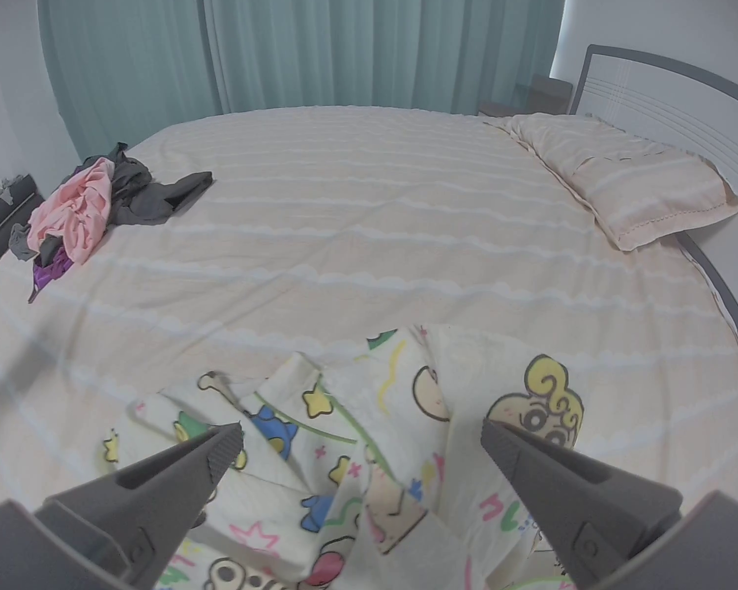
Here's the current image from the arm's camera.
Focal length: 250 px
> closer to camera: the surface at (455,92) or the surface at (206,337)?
surface at (206,337)
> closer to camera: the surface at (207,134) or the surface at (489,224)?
surface at (489,224)
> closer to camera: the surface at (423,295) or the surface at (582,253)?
surface at (423,295)
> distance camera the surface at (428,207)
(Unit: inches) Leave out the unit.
13.3
